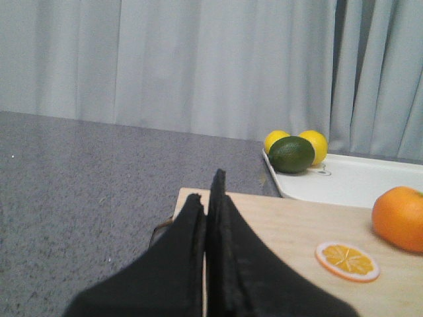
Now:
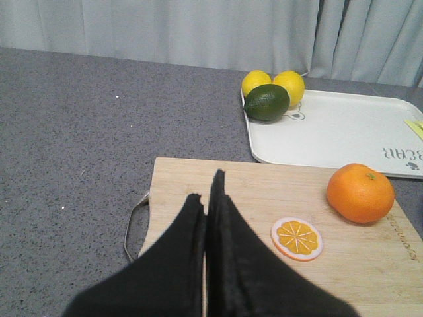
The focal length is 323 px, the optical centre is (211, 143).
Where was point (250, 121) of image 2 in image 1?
[275, 171]
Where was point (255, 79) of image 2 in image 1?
[277, 136]
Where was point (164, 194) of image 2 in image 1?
hidden
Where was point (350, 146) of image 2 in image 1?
hidden
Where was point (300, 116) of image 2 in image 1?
[326, 173]
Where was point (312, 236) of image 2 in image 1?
[365, 260]
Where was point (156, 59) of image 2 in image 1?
[178, 128]
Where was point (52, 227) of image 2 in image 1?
[65, 240]
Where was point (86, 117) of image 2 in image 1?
[109, 162]
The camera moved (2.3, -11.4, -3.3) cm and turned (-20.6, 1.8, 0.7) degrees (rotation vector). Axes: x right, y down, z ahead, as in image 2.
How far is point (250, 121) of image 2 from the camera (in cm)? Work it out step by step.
Same point in image 1: (275, 171)
Lens distortion: small
Without the rotation = (275, 171) rotated by (20.6, -1.8, -0.7) degrees = (266, 52)
Parallax in y = 52 − 121 = -69 px
Pixels from centre = 52 − 143 = -91 px
Depth = (focal length × move down − pixels from centre × move ahead) ÷ parallax = (323 × (-11.4) − (-91) × (-3.3)) ÷ (-69) = (-3682.2 − 300.3) ÷ (-69) = -3982.5 ÷ (-69) = 57.7 cm
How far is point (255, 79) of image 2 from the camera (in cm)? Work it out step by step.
Same point in image 1: (277, 136)
Lens distortion: small
Without the rotation = (277, 136) rotated by (20.6, -1.8, -0.7) degrees = (270, 13)
Parallax in y = 13 − 79 = -66 px
Pixels from centre = 13 − 143 = -130 px
Depth = (focal length × move down − pixels from centre × move ahead) ÷ parallax = (323 × (-11.4) − (-130) × (-3.3)) ÷ (-66) = (-3682.2 − 429) ÷ (-66) = -4111.2 ÷ (-66) = 62.3 cm
